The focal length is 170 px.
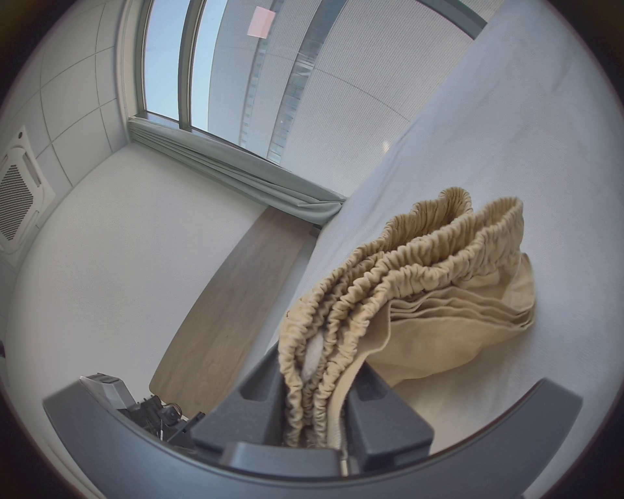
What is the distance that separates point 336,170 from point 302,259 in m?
0.648

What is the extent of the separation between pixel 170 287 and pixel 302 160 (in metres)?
1.171

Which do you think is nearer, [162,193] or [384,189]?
[384,189]

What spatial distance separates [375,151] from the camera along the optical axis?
0.876 m

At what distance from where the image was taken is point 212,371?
673mm

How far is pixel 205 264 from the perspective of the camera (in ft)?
3.154

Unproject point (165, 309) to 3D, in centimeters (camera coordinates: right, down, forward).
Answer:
(-82.9, 33.4, 74.8)

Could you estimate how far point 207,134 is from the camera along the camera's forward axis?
3.642 ft

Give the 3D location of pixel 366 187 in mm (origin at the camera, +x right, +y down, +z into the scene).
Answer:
(264, -303, 754)

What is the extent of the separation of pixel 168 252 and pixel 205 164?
2.407 feet

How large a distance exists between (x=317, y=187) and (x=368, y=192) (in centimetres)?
49.1

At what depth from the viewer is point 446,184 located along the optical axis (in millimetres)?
224

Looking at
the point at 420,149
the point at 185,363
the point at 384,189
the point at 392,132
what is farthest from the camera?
the point at 392,132

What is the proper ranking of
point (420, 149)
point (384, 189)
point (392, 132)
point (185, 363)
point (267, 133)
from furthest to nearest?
point (267, 133), point (392, 132), point (185, 363), point (384, 189), point (420, 149)

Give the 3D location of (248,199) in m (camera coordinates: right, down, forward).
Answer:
(-0.514, -0.420, 1.313)

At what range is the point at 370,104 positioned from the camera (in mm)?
700

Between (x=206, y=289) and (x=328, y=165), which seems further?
(x=328, y=165)

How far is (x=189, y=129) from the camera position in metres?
1.102

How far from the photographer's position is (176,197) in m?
1.093

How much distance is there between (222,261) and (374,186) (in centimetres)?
96.5

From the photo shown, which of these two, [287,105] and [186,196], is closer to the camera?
[287,105]

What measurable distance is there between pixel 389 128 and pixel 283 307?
1192 mm

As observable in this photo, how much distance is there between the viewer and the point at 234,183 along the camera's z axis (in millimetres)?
1167
